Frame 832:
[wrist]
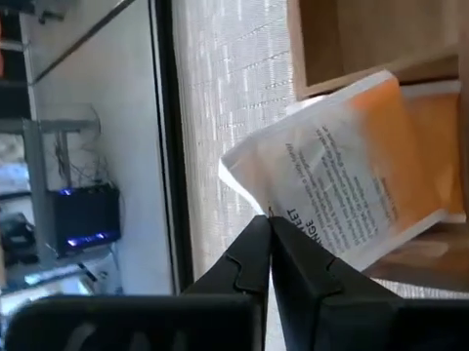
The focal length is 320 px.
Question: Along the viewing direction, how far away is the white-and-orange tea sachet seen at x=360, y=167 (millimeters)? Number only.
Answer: 109

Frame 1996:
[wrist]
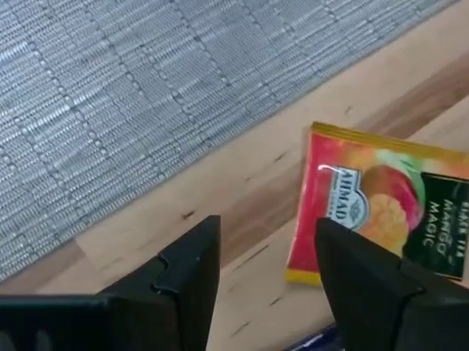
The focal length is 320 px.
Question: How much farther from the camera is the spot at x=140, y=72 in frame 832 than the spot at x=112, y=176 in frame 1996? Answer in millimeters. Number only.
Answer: 2031

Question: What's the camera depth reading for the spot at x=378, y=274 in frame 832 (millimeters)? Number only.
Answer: 120

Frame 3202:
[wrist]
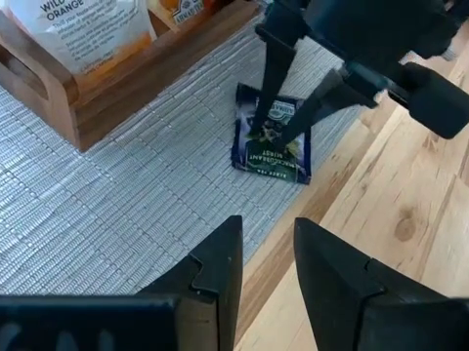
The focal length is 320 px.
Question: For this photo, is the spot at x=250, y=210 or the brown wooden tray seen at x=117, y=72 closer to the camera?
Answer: brown wooden tray seen at x=117, y=72

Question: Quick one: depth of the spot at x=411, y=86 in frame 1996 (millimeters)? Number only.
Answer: 134

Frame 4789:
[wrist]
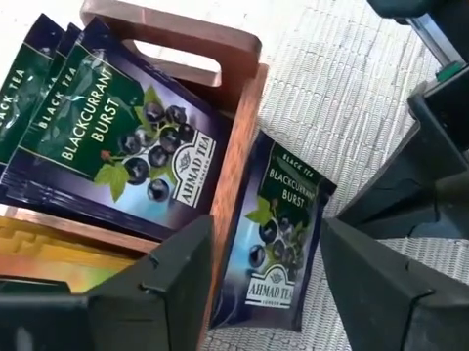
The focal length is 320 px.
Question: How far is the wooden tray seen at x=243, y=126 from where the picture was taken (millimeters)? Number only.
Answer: 122

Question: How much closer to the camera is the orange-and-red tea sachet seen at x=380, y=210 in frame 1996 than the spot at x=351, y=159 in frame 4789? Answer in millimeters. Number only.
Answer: 45

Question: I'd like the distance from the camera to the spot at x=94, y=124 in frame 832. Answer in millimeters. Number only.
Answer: 2823

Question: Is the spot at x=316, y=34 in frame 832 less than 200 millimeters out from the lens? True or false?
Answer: true

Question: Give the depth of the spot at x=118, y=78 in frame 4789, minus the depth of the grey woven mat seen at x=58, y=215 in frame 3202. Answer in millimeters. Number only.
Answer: -66

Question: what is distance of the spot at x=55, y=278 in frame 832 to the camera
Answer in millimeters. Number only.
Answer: 2868

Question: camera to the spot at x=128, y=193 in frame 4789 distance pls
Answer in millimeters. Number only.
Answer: 115

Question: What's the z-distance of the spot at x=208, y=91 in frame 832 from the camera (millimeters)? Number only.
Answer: 286

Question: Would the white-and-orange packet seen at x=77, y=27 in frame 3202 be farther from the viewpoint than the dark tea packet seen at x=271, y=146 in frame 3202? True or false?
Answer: false

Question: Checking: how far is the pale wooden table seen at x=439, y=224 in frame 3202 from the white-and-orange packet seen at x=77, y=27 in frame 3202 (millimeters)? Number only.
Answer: 311

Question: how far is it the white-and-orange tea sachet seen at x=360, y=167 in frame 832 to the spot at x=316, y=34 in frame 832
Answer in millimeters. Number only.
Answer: 87

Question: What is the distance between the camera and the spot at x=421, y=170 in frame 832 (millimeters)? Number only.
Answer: 115

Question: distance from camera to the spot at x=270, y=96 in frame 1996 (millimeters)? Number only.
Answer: 128

